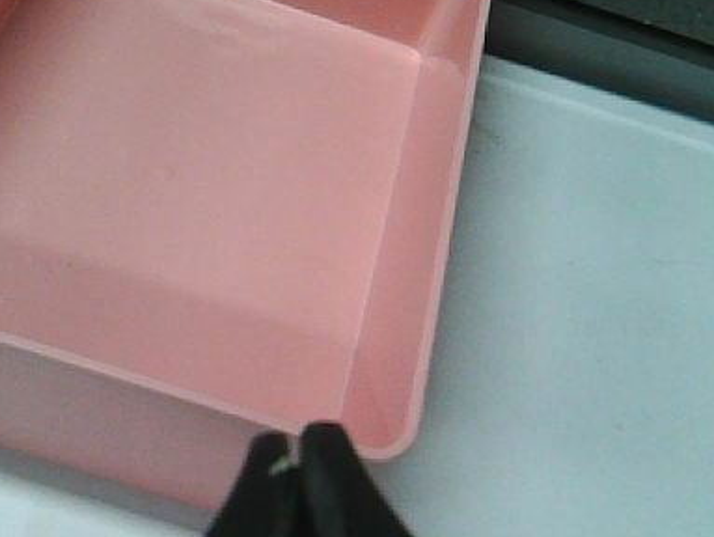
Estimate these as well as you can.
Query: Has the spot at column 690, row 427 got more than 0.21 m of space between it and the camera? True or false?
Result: True
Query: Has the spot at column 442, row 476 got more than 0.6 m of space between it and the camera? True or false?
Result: False
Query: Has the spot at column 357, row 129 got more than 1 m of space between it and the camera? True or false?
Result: False
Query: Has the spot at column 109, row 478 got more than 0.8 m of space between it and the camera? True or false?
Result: False
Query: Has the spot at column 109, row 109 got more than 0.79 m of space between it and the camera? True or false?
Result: False
